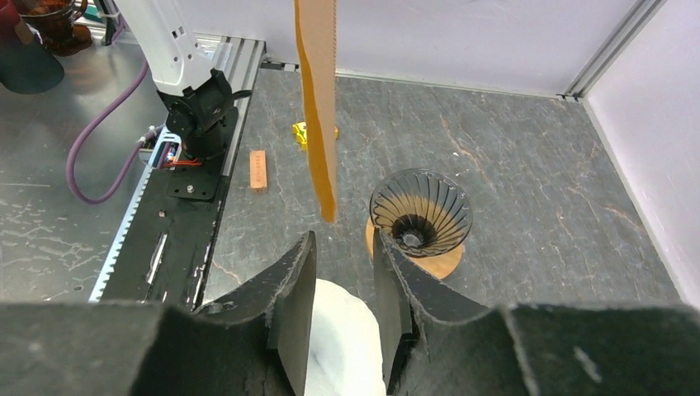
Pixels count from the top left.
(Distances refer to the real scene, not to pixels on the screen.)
The direct distance between the point at (409, 238) and the point at (106, 68) works out to 639 millimetres.
The distance between the lens and the point at (137, 96) is 633 millimetres.
With the point at (409, 238) set to zero depth, the point at (108, 134) sits at 133 millimetres.
